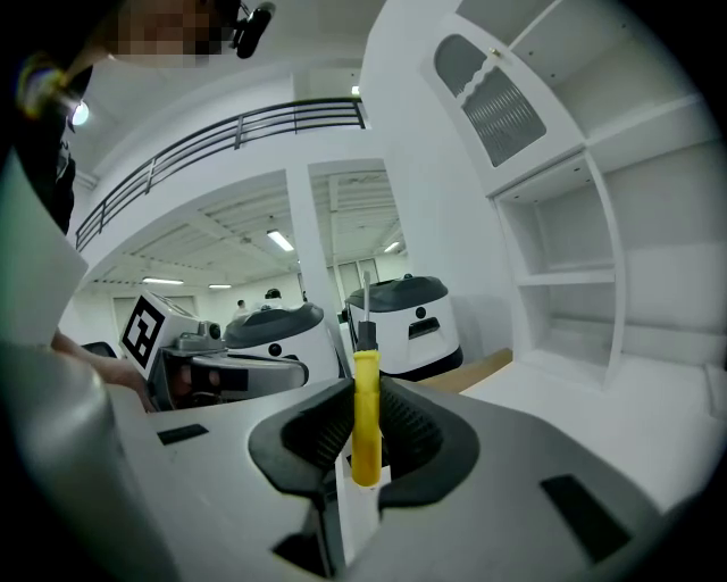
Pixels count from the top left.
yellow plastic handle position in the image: (364, 399)
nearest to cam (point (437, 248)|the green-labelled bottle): not in the image
